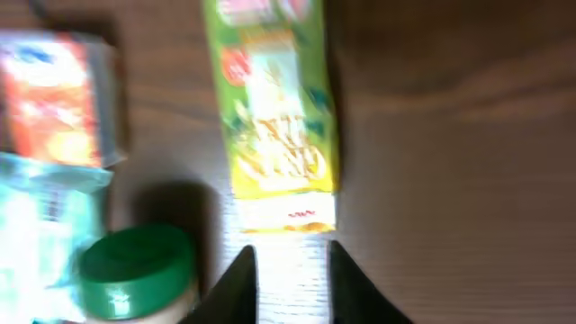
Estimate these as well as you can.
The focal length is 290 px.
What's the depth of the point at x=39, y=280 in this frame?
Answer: In camera coordinates, the point at x=39, y=280 has a depth of 20.2 cm.
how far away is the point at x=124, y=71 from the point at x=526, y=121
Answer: The actual distance between the point at x=526, y=121 and the point at x=124, y=71 is close to 25.0 cm.
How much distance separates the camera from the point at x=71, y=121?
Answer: The estimated depth of the point at x=71, y=121 from the camera is 17.0 cm.
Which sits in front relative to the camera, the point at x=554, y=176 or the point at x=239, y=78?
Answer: In this photo, of the point at x=554, y=176 and the point at x=239, y=78, the one closer to the camera is the point at x=239, y=78.
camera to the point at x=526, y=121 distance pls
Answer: The image puts the point at x=526, y=121 at a depth of 17.1 cm.
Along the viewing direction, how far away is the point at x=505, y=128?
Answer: The range from the camera to the point at x=505, y=128 is 17.3 cm.
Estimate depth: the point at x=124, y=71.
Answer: The point at x=124, y=71 has a depth from the camera of 18.8 cm.
